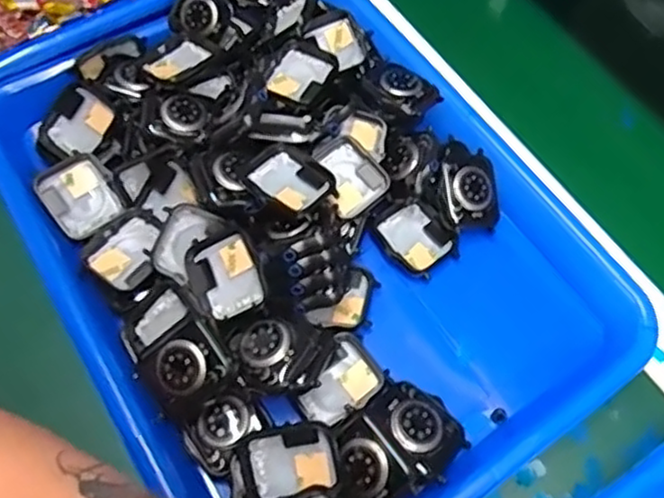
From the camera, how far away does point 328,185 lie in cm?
35.9

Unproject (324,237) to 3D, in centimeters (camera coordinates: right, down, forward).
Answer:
(-0.3, -0.6, 34.2)

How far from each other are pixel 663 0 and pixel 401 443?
0.62 metres

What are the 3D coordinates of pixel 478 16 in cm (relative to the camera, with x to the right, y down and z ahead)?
(21.7, -34.4, 97.7)

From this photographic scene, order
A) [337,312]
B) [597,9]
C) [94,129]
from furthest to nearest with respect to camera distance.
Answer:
1. [597,9]
2. [94,129]
3. [337,312]

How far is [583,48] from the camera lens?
989 millimetres

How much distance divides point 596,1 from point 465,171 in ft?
2.29

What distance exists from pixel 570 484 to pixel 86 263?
10.46 inches

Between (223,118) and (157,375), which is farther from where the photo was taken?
(223,118)

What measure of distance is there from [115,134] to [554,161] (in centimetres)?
87.6

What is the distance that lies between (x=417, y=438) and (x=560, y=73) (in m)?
0.85

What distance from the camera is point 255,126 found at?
36.8 cm

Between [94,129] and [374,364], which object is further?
[94,129]

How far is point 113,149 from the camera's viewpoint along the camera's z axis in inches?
15.68

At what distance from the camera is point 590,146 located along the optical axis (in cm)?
108.5

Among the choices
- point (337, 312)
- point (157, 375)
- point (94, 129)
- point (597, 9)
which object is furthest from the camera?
point (597, 9)

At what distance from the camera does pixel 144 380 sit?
0.34 m

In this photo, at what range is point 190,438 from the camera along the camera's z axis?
1.100ft

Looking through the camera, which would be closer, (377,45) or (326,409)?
(326,409)

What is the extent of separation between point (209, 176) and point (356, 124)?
9.0cm

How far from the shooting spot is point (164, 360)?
327 mm

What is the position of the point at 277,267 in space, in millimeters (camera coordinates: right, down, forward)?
(-27, 8, 347)

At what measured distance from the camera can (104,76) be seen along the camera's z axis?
0.40m
